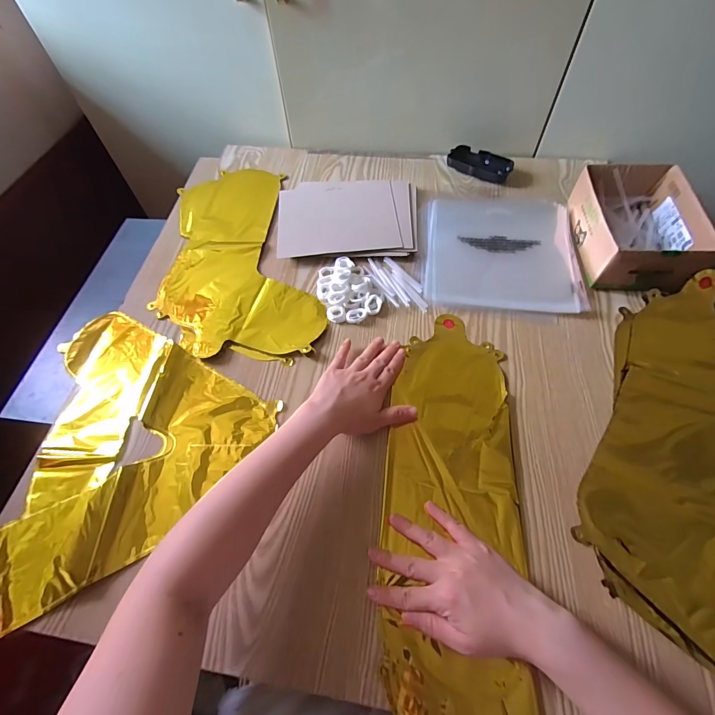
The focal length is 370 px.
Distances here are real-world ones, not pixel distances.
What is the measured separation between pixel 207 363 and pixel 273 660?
1.094 feet

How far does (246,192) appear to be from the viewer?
26.46 inches

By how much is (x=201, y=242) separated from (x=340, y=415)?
0.412 m

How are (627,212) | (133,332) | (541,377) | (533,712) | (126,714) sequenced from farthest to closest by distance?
(627,212)
(133,332)
(541,377)
(533,712)
(126,714)

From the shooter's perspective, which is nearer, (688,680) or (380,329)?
(688,680)

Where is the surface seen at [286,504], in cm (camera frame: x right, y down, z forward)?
(-7.7, 15.8, 39.7)

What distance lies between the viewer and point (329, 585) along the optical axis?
358mm

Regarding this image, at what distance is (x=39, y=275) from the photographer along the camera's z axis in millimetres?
879

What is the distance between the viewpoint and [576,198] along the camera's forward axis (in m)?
0.593

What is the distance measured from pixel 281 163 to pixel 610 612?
0.812 meters

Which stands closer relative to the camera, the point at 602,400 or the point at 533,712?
the point at 533,712

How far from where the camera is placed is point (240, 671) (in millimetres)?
323

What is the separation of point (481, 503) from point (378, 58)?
2.259ft

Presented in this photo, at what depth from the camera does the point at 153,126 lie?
2.794 feet

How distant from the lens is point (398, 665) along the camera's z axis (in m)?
0.324

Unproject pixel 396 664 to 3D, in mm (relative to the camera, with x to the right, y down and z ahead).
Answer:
(33, 267, 324)

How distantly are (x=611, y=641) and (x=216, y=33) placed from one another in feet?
3.638

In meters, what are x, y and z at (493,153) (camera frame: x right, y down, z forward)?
(0.249, -0.377, 0.707)

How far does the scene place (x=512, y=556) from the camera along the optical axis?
369 millimetres

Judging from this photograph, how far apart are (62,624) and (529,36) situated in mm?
942

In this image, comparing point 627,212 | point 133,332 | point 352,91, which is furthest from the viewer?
point 352,91

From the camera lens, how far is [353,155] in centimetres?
73.9
